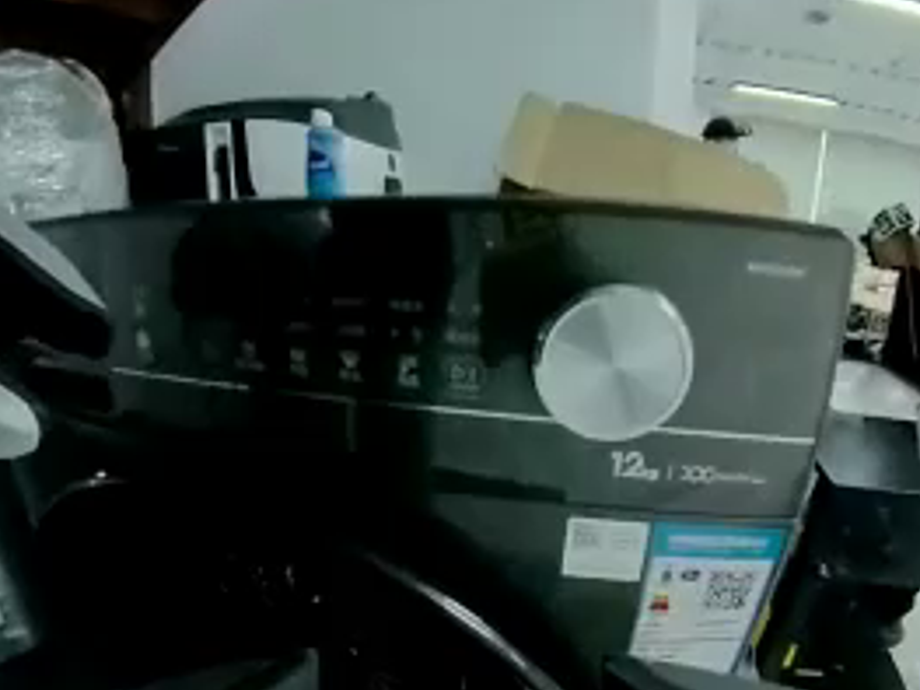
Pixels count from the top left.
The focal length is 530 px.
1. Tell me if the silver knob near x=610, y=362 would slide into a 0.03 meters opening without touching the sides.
No
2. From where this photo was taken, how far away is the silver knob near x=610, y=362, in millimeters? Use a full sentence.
The camera sees the silver knob near x=610, y=362 at a depth of 206 millimeters.
